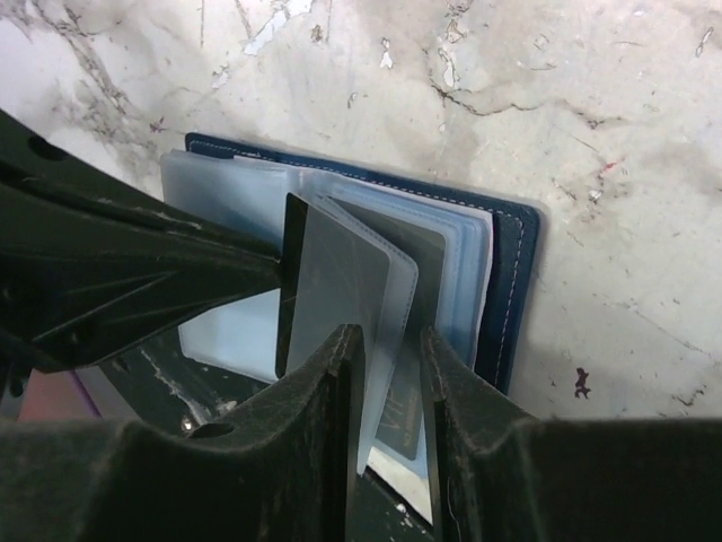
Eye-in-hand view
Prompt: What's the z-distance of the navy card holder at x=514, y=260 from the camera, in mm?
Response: 134

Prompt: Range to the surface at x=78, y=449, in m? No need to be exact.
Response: 0.03

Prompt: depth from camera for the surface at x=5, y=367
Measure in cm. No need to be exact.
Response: 17

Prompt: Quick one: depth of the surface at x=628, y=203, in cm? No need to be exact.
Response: 11

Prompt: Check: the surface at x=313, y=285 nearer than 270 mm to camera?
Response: yes

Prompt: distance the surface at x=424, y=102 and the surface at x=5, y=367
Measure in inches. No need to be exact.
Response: 6

